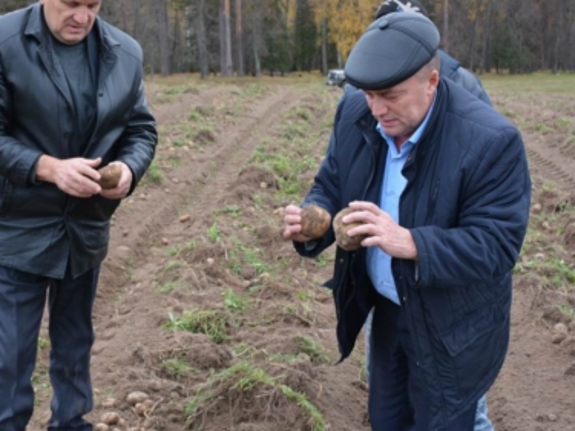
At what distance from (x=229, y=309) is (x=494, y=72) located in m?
53.2

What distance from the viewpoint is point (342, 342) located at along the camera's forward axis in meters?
3.07

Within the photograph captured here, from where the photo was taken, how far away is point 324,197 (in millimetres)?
2986

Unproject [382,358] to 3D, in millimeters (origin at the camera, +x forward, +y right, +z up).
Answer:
(3045, 355, -542)

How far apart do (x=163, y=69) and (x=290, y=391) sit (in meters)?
37.7

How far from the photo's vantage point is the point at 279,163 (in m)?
10.7

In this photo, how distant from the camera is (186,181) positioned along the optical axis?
976cm

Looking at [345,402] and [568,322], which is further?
[568,322]

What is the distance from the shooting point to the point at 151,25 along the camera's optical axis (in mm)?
50671

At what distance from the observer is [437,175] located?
2.56 m

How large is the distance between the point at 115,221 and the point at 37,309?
4.74m

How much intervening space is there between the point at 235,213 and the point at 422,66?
5.87 m

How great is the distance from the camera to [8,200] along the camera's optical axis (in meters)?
2.85

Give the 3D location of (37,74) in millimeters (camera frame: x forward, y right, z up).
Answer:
(2842, -930, 529)

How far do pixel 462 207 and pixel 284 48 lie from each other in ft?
165

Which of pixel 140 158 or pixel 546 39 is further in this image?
pixel 546 39

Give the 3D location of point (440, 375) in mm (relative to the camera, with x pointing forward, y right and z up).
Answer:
(2657, 496, -524)

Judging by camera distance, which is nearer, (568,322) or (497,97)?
(568,322)

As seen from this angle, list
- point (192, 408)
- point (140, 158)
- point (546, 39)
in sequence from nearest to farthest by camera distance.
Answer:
point (140, 158) → point (192, 408) → point (546, 39)

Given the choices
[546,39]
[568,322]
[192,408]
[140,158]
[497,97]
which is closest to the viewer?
[140,158]

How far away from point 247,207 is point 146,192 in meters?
1.27

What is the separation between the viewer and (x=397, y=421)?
3.13m

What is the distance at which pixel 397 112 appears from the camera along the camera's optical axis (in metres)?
2.54
